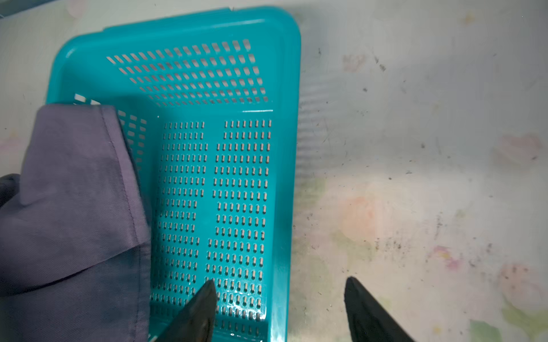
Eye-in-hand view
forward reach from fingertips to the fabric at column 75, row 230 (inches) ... 3.5
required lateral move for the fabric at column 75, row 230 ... left
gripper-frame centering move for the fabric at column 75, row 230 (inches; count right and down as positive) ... -7.9, 1.7
